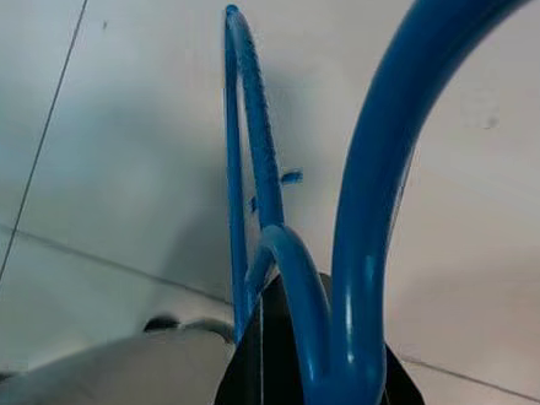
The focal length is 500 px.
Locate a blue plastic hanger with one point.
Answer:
[374,203]

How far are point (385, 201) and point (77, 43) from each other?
855mm

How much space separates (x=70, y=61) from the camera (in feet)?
2.645

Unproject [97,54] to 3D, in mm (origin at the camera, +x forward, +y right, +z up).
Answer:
(795, -274, 234)

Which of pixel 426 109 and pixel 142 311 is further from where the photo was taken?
pixel 142 311

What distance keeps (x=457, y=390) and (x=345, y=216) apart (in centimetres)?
67.1

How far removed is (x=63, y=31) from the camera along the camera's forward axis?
2.697 feet

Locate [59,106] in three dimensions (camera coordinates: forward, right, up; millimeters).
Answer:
(797, -337, 154)

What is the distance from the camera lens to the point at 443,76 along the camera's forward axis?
0.211 feet

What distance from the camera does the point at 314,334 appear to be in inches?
2.65

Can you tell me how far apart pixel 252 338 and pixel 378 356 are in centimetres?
2.1

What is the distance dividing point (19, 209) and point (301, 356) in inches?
31.48

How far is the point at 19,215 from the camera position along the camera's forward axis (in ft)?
2.511

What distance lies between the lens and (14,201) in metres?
0.764

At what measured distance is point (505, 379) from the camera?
641 millimetres

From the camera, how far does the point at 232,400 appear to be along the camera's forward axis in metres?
0.068

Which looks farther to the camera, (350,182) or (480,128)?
(480,128)
